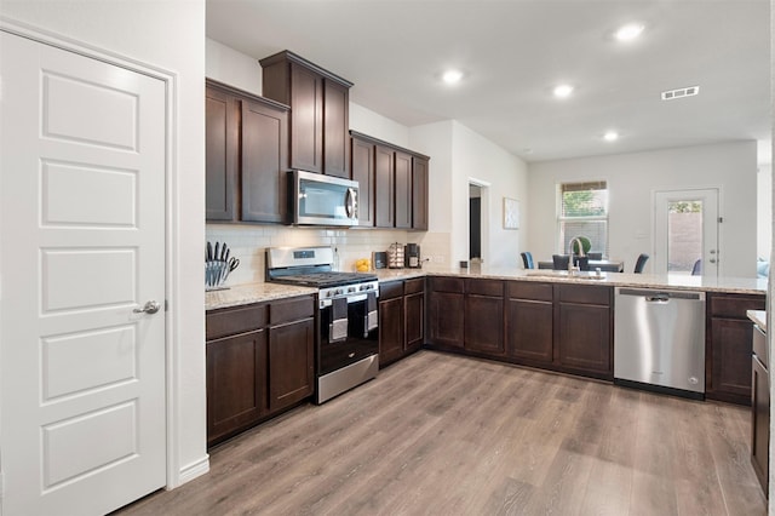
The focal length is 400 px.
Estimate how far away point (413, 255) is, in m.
5.035
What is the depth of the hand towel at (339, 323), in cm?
311.4
